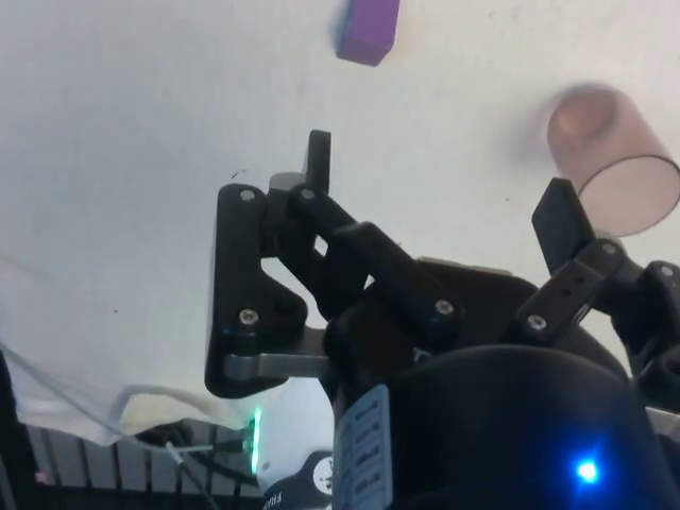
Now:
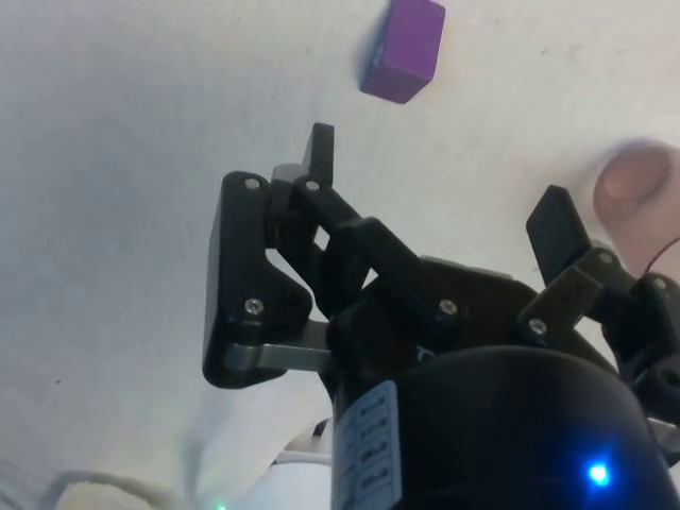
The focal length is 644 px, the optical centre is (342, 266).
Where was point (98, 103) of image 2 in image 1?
[123, 83]
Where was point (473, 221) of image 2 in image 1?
[447, 161]
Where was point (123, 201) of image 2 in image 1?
[152, 161]
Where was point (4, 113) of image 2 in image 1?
[50, 96]
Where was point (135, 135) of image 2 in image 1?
[156, 107]
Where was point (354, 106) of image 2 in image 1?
[333, 71]
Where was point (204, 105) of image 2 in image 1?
[209, 79]
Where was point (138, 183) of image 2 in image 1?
[162, 146]
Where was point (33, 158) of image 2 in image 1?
[76, 131]
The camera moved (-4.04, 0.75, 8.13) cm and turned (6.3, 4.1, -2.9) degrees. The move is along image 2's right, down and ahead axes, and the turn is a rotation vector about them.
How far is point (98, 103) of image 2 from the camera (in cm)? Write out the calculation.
In image 1: (123, 83)
Lens distortion: small
With the camera's turn undone = (123, 83) rotated by (-6.3, -4.1, 2.9) degrees = (85, 142)
Disparity in y = 142 - 103 = 39 px
Pixels from centre = 142 - 266 = -124 px
Depth = (focal length * move down - pixels from centre * move ahead) / disparity = (644 * 0.75 - (-124) * 8.13) / 39 = (483 - (-1008.12)) / 39 = 1491.12 / 39 = 38.2 cm
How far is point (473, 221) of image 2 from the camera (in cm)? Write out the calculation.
In image 1: (447, 161)
Lens distortion: small
With the camera's turn undone = (447, 161) rotated by (-6.3, -4.1, 2.9) degrees = (403, 237)
Disparity in x = 403 - 473 = -70 px
Pixels from centre = 403 - 342 = 61 px
Depth = (focal length * move right - pixels from centre * move ahead) / disparity = (644 * (-4.04) - 61 * 8.13) / (-70) = (-2601.76 - 495.93) / (-70) = -3097.69 / (-70) = 44.3 cm
